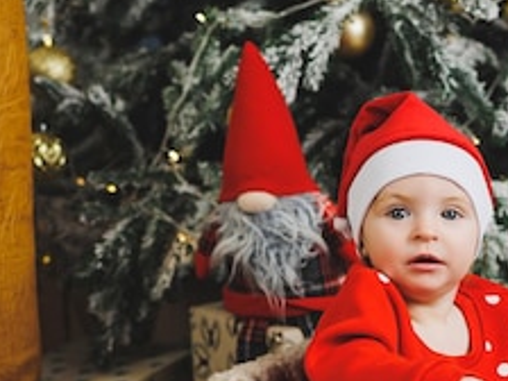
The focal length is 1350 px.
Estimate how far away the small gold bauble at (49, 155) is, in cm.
197.2
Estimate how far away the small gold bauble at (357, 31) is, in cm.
190.2
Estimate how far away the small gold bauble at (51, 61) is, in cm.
202.0
